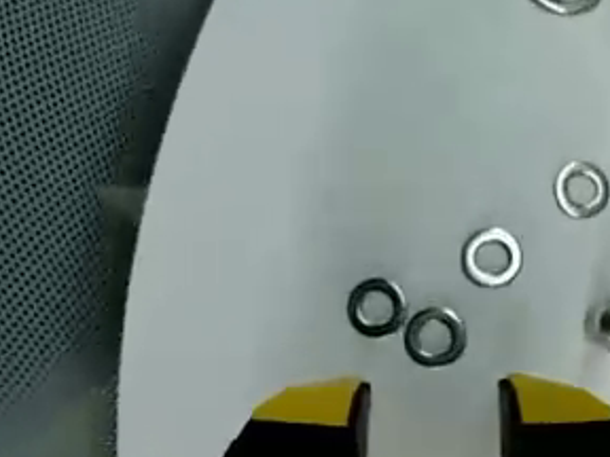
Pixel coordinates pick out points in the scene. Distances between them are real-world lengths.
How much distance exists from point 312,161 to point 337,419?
0.097m

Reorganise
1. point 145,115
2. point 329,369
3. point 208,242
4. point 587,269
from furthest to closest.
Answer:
1. point 145,115
2. point 208,242
3. point 329,369
4. point 587,269

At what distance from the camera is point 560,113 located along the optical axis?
13.5cm

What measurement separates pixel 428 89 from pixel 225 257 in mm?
98

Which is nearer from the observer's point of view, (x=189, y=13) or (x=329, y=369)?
(x=329, y=369)

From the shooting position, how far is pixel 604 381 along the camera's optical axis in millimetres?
114

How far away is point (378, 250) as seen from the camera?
149 mm

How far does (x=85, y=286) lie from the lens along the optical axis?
0.200 meters

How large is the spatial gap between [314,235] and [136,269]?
8.2 cm

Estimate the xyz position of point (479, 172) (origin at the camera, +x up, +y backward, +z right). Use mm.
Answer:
(19, -142, 58)

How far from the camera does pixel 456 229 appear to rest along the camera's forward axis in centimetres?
14.1

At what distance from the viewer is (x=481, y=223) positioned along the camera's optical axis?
13.8cm

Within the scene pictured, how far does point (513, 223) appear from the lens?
13.5 centimetres

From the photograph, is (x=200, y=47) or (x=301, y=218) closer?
(x=301, y=218)

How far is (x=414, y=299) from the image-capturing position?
0.464 feet

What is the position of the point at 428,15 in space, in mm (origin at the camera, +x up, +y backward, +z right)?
(86, -161, 47)

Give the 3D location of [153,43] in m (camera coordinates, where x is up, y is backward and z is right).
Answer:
(0.095, -0.219, -0.087)

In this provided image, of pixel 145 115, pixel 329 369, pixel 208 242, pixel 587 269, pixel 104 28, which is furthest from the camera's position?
pixel 145 115

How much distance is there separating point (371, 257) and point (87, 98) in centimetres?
15.4

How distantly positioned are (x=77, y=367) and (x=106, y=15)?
168mm

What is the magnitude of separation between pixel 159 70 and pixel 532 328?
218 mm

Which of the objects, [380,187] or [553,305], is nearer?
[553,305]

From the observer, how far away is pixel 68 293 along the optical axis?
0.192m
